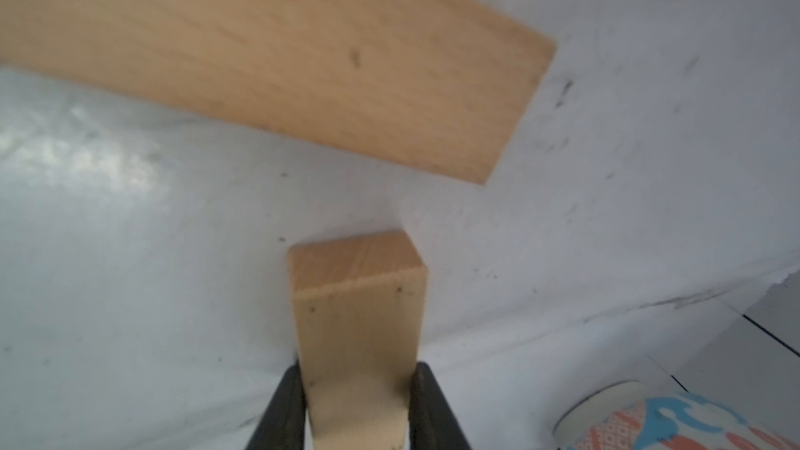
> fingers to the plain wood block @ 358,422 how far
About 0.4 in straight-line.
